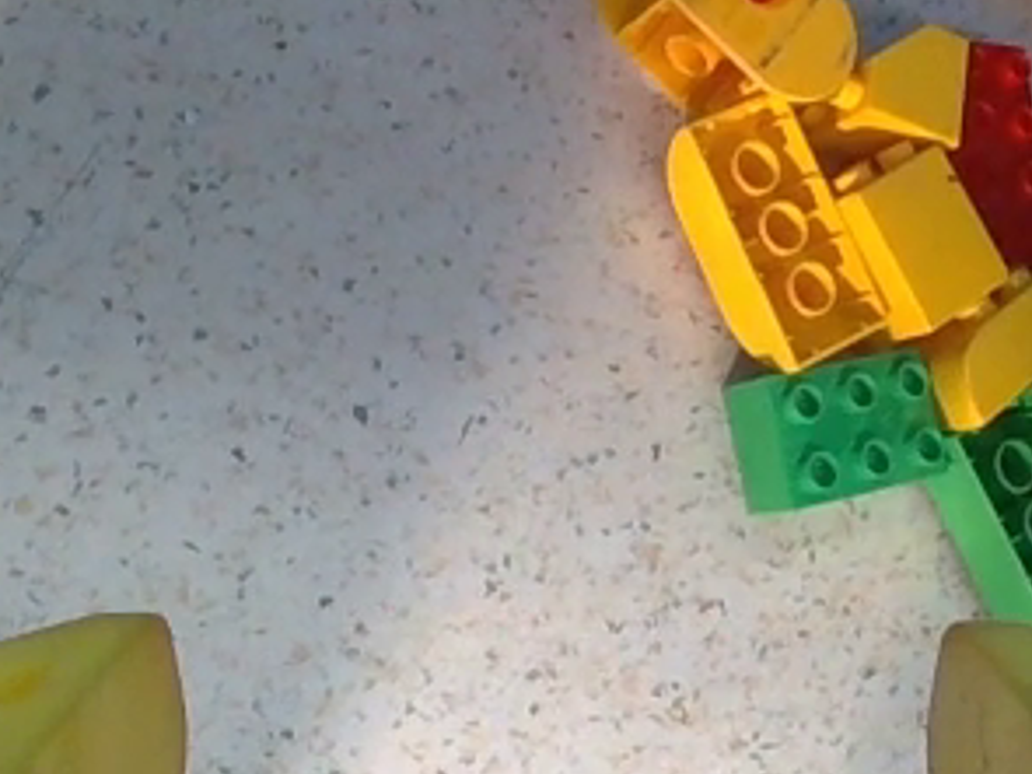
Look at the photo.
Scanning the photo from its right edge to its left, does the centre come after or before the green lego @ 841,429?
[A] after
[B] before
A
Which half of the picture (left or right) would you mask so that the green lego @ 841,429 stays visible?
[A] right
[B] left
B
